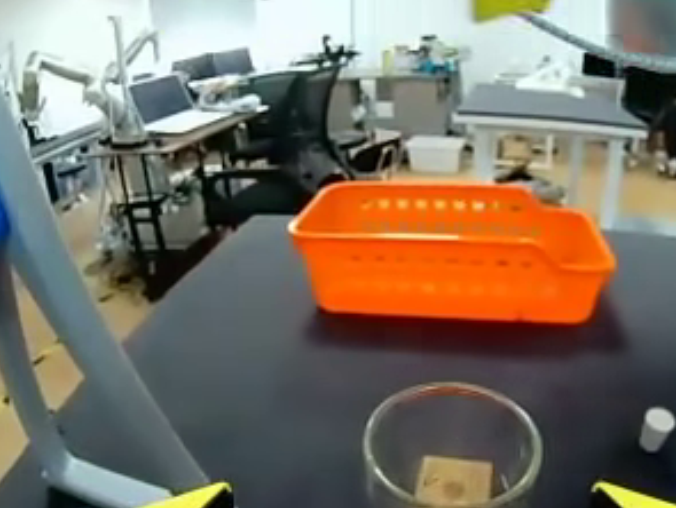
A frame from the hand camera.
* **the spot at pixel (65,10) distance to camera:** 14 ft.
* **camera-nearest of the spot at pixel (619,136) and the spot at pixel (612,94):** The spot at pixel (619,136).
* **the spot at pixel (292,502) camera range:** 1 ft.
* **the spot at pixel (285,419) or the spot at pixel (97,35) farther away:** The spot at pixel (97,35).
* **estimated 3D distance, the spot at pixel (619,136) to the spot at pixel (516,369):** 5 ft.
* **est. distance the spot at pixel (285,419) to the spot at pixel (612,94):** 15 ft.
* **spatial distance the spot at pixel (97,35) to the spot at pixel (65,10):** 2 ft.
